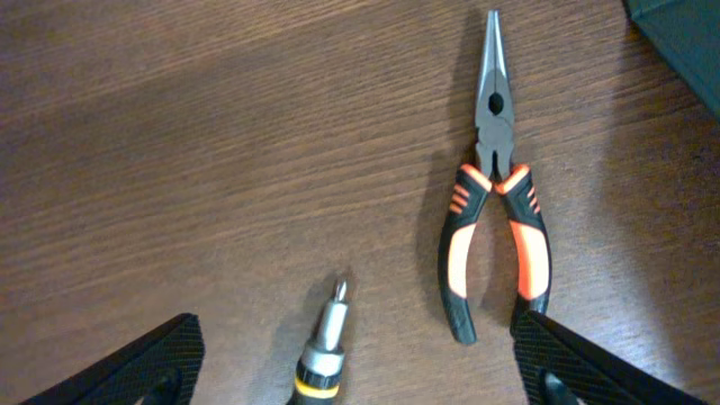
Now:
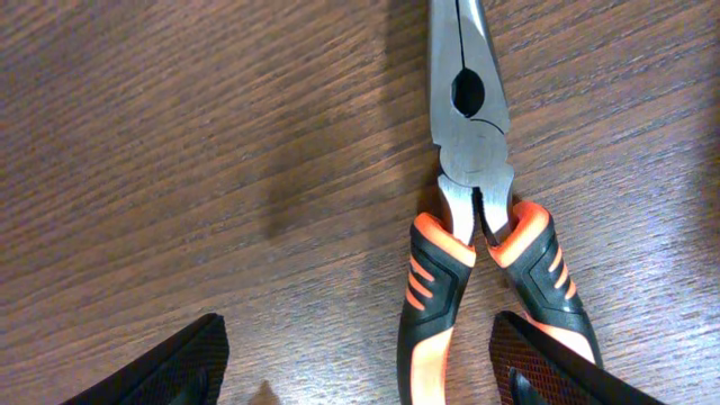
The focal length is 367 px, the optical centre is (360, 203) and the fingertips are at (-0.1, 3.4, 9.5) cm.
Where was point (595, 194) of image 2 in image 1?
[553, 166]
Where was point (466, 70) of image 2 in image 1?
[496, 93]
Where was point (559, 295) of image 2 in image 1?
[531, 209]
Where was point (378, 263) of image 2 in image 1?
[433, 195]
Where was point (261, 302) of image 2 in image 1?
[357, 213]
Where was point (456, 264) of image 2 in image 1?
[481, 188]
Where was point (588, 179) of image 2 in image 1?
[551, 158]
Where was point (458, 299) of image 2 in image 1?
[480, 209]
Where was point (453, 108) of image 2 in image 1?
[488, 109]
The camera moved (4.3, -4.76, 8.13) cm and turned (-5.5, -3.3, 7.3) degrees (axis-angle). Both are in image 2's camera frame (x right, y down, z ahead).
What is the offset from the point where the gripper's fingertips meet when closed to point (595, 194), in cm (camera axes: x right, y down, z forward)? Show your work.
In image 1: (553, 166)
Lens distortion: small
Without the rotation = (553, 166) rotated by (5.5, 3.3, -7.3) degrees = (576, 101)
Parallax in y = 101 − 194 = -93 px
Pixels from centre = 101 − 203 = -102 px
Depth = (focal length × move down − pixels from centre × move ahead) ÷ parallax = (367 × (-4.76) − (-102) × 8.13) ÷ (-93) = (-1746.92 − (-829.26)) ÷ (-93) = -917.66 ÷ (-93) = 9.9 cm
Right of the camera = (x − centre x) × depth ÷ focal length = (595 − 360) × 9.9 ÷ 367 = 6.3 cm
Down from the camera = (y − centre y) × depth ÷ focal length = (194 − 203) × 9.9 ÷ 367 = -0.2 cm
Offset = (right, down, depth) − fingertips = (6.3, -0.2, 9.9) − (-0.1, 3.4, 9.5) = (6.4, -3.6, 0.4) cm
Would closing now pinch that exact spot? no
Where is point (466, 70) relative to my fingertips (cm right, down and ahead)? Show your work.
In image 1: (496, 93)
Lens distortion: small
Without the rotation = (496, 93) rotated by (5.5, 3.3, -7.3) degrees = (508, 31)
Parallax in x = 508 − 466 = 42 px
Pixels from centre = 508 − 360 = 148 px
Depth = (focal length × move right − pixels from centre × move ahead) ÷ parallax = (367 × 4.3 − 148 × 8.13) ÷ 42 = (1578.1 − 1203.24) ÷ 42 = 374.86 ÷ 42 = 8.9 cm
Right of the camera = (x − centre x) × depth ÷ focal length = (466 − 360) × 8.9 ÷ 367 = 2.6 cm
Down from the camera = (y − centre y) × depth ÷ focal length = (70 − 203) × 8.9 ÷ 367 = -3.2 cm
Offset = (right, down, depth) − fingertips = (2.6, -3.2, 8.9) − (-0.1, 3.4, 9.5) = (2.7, -6.6, -0.6) cm
Would closing now pinch that exact spot? no
